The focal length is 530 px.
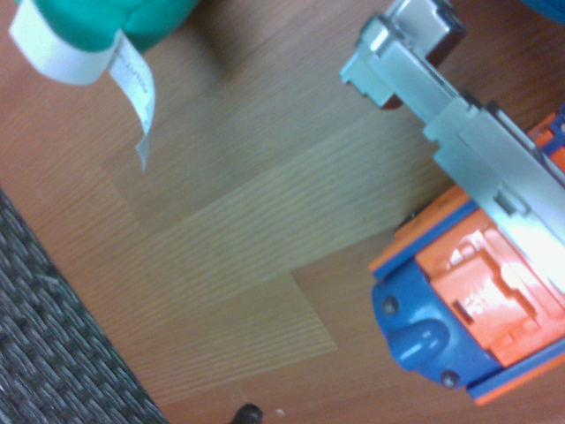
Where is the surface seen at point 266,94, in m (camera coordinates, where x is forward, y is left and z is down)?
(0.211, 0.007, -0.045)

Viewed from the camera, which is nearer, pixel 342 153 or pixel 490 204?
pixel 490 204

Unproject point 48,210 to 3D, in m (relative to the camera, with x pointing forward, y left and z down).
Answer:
(0.279, 0.122, 0.002)

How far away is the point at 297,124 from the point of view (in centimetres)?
21.0

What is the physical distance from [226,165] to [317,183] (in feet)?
0.135

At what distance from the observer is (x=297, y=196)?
0.726 feet

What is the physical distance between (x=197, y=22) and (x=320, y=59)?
0.052 m

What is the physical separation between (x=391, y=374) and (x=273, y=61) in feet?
0.462

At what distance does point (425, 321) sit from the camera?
0.138 meters

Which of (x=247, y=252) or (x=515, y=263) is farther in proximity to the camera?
(x=247, y=252)

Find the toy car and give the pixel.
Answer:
(477, 301)

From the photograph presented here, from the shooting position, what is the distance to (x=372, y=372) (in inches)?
9.30

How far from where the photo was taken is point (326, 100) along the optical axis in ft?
0.666

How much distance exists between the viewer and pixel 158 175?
245 mm

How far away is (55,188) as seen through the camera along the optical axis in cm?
27.1

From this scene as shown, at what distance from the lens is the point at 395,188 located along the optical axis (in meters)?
0.205

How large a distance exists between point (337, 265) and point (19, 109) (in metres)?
0.170

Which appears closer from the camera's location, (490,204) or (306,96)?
(490,204)
